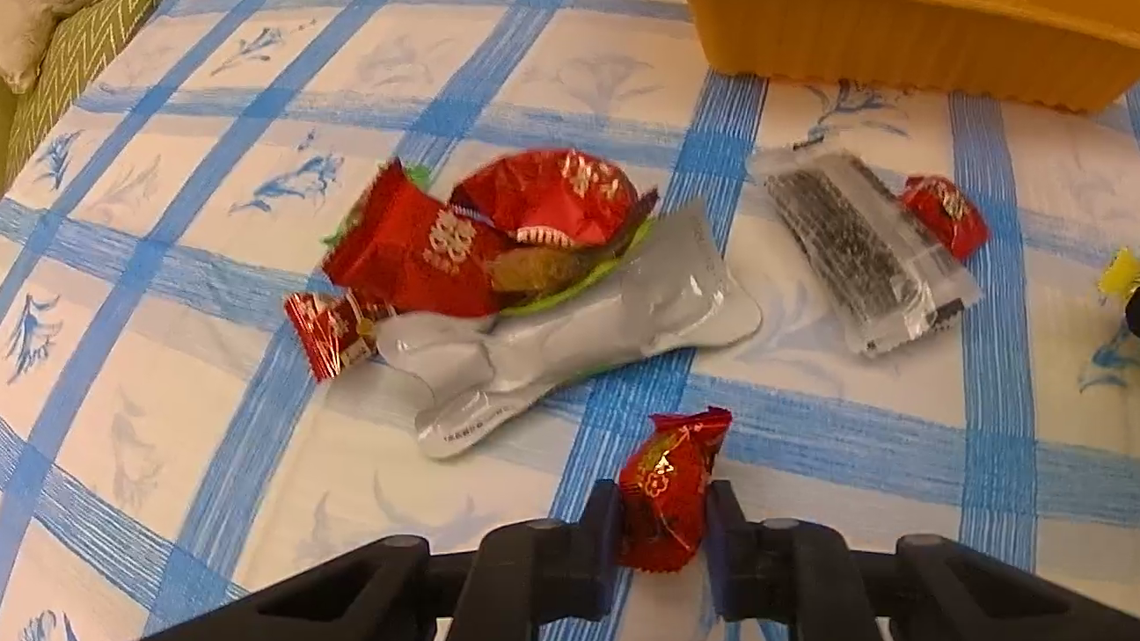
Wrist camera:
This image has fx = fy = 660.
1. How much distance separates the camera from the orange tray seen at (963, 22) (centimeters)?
About 23.4cm
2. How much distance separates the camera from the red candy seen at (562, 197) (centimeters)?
About 20.3cm
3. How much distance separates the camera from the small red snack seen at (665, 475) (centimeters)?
About 14.9cm
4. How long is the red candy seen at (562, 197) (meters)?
About 0.058m
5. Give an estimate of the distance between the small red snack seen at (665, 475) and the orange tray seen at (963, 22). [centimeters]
About 22.4cm
